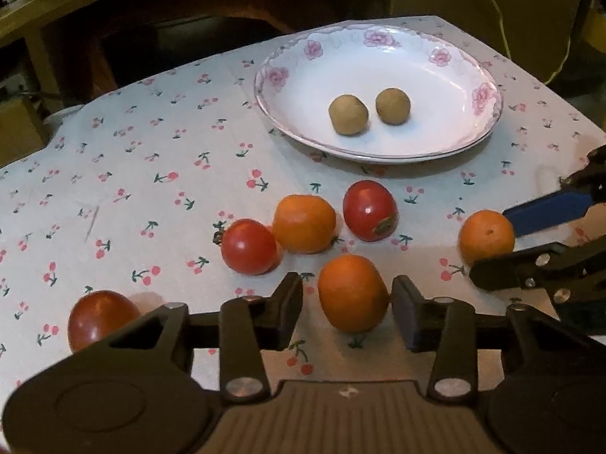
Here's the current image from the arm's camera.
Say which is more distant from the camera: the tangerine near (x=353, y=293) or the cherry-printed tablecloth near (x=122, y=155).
It's the cherry-printed tablecloth.

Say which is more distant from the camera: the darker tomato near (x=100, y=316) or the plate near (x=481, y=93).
It's the plate.

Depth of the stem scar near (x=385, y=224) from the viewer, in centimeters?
The stem scar near (x=385, y=224) sits about 18.8 cm away.

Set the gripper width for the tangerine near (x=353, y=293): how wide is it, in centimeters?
Around 2.9 cm, I'd say.

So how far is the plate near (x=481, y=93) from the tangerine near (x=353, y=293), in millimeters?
Roughly 199 mm in a straight line.

